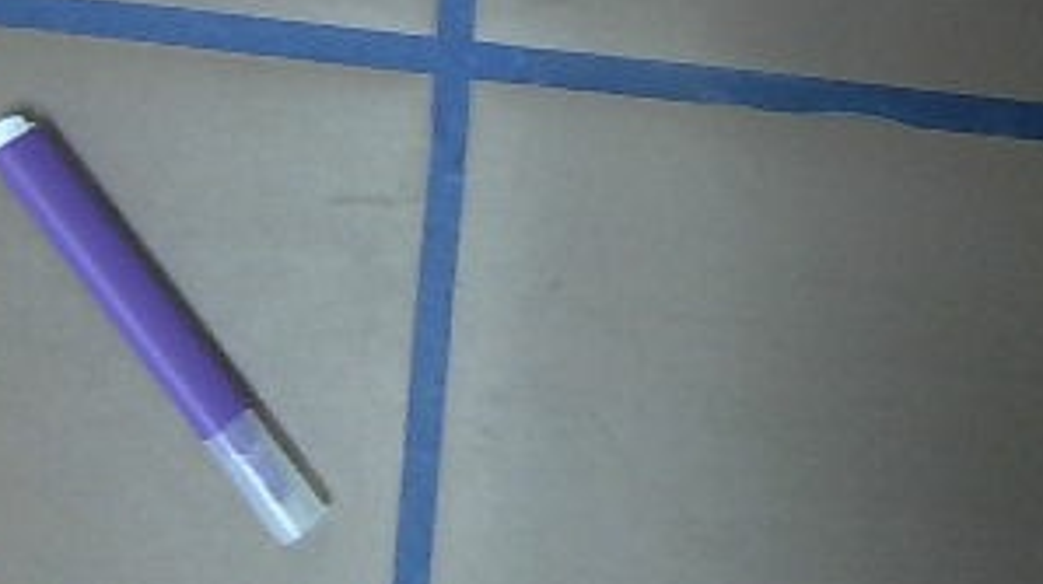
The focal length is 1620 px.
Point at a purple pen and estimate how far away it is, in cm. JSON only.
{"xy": [43, 176], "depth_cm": 42.2}
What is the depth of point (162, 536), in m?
0.446
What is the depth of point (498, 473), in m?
0.444
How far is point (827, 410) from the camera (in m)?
0.441
